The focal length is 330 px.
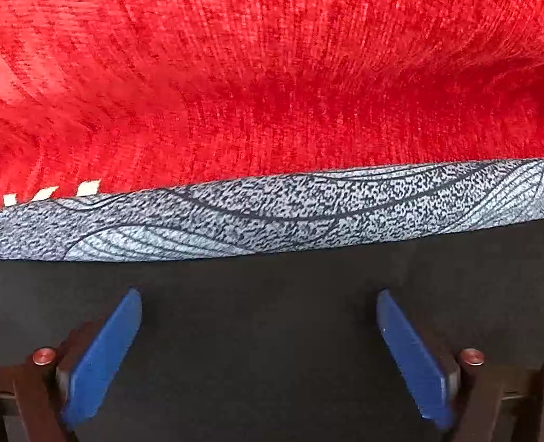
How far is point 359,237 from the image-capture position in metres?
0.13

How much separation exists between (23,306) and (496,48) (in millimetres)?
264

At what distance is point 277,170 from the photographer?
0.16 metres

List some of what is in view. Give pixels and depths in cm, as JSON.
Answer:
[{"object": "black pants", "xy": [255, 346], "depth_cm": 12.3}]

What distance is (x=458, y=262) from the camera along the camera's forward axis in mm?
131

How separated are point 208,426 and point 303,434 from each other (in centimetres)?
3.7

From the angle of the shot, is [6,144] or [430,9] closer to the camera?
[430,9]

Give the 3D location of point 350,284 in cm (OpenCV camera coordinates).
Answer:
(3.2, 2.6, 13.0)

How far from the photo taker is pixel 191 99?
0.485 feet

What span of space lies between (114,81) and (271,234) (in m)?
0.10

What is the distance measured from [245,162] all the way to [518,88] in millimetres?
161

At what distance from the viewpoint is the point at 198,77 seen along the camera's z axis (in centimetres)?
12.9

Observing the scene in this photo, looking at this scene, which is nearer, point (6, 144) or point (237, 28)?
point (237, 28)

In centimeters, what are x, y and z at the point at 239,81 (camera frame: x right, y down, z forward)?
(-1.4, -6.2, 13.6)

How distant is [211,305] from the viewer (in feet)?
0.43

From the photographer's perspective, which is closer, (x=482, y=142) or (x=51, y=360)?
(x=51, y=360)

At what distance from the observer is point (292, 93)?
147 mm

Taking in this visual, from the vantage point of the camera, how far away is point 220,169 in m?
0.16
